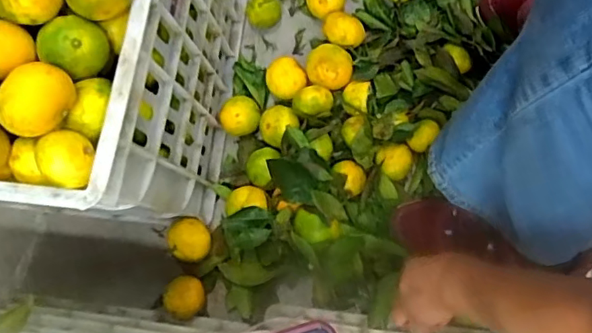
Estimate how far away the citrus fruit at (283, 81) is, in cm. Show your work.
Edge pixels: (286, 55), (286, 101)
Real size ≈ 6.4 cm
Apparent size = 101 - 55 = 46 px
Focal length ≈ 520 px
Depth = focal length * real size / apparent size = 520 * 6.4 / 46 = 72.3 cm
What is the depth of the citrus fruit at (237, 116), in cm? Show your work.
Edge pixels: (239, 94), (239, 137)
Real size ≈ 6.0 cm
Apparent size = 137 - 94 = 43 px
Depth = focal length * real size / apparent size = 520 * 6.0 / 43 = 72.6 cm
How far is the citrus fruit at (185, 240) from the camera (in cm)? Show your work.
Edge pixels: (188, 216), (188, 264)
Real size ≈ 6.2 cm
Apparent size = 264 - 216 = 48 px
Depth = focal length * real size / apparent size = 520 * 6.2 / 48 = 67.2 cm
